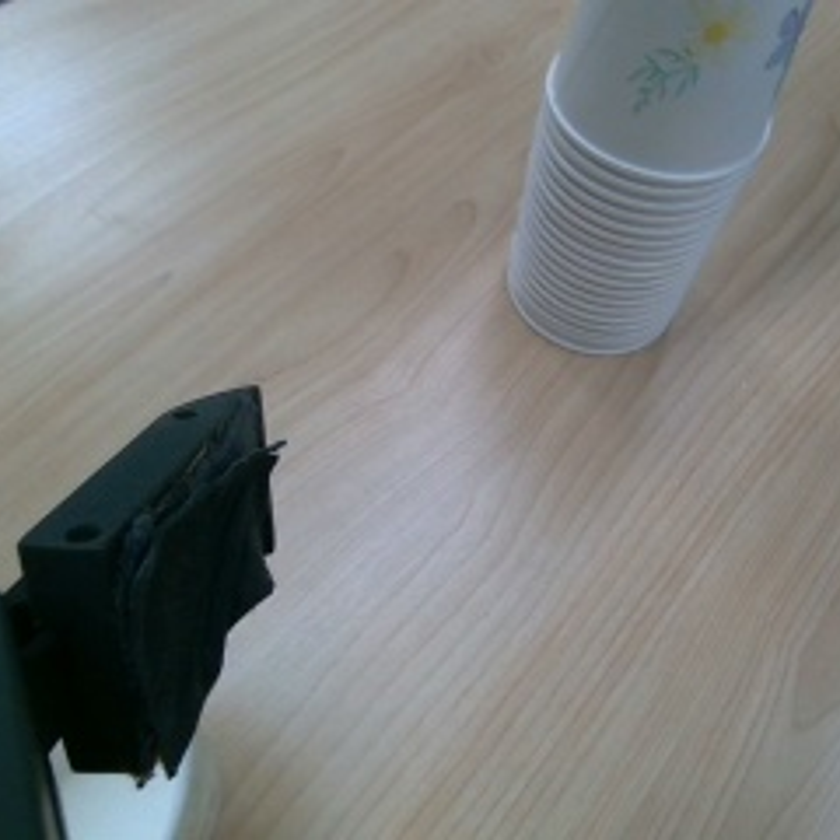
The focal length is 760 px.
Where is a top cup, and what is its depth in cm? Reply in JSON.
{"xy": [673, 64], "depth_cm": 19.8}
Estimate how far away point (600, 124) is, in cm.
22.0
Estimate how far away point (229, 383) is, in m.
0.282
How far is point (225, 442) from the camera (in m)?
0.088
